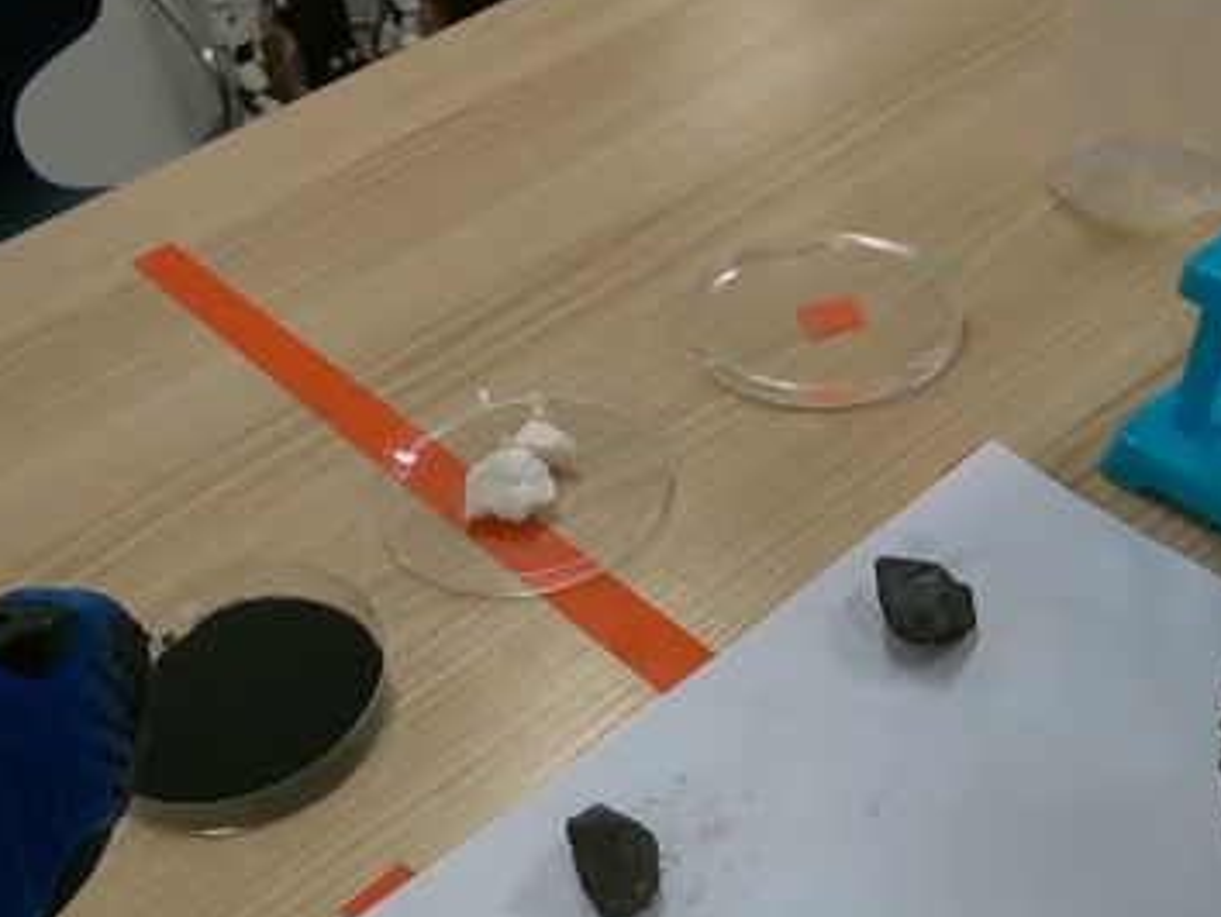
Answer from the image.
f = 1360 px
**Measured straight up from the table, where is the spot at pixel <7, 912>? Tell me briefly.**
It's 0.202m up.

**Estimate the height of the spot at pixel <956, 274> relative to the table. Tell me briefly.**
Its height is 0.000m.

